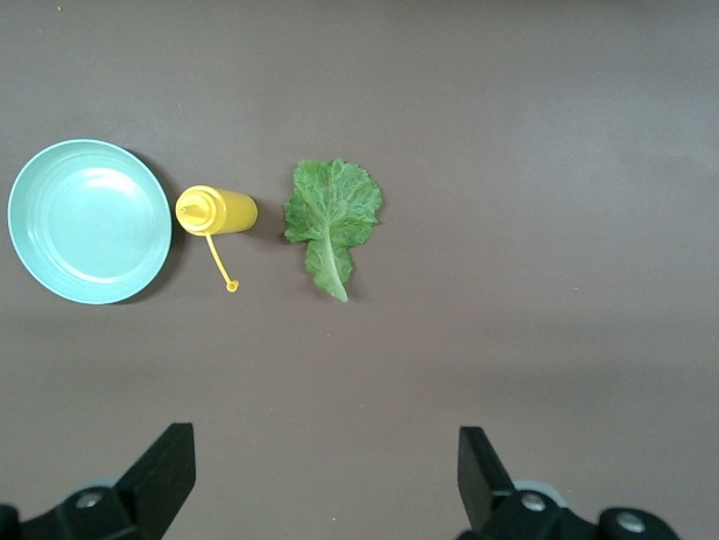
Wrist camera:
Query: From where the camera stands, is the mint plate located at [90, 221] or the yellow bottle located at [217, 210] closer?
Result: The nearer one is the yellow bottle.
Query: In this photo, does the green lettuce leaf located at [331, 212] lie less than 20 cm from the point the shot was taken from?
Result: no
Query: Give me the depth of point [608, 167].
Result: Estimated at 55.1 cm.
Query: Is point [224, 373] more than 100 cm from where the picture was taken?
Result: no
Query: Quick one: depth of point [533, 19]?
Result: The camera is 53.0 cm from point [533, 19].
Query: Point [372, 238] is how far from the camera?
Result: Looks like 56.6 cm.
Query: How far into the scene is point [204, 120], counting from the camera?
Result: 55.0 cm.
